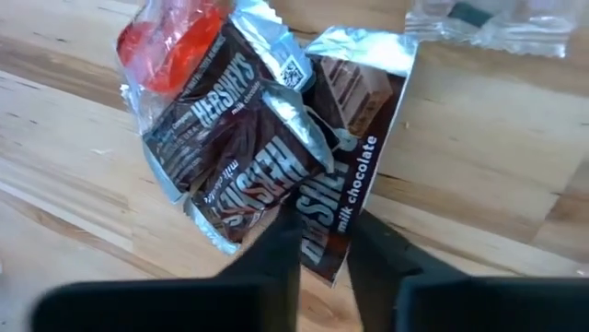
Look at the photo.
The photo places the spot at pixel (446, 202) at a depth of 7.7 centimetres.
The camera's distance to the spot at pixel (565, 196) comes out to 6.8 centimetres.
In this photo, of the spot at pixel (536, 81) and the spot at pixel (502, 289), the more distant one is the spot at pixel (536, 81).
The camera is separated from the spot at pixel (290, 139) by 8.3 centimetres.
The real-world distance between the spot at pixel (502, 289) and the spot at pixel (565, 196) is approximately 5.0 centimetres.
The Euclidean distance from the spot at pixel (536, 81) to the spot at pixel (290, 139) measures 5.8 centimetres.
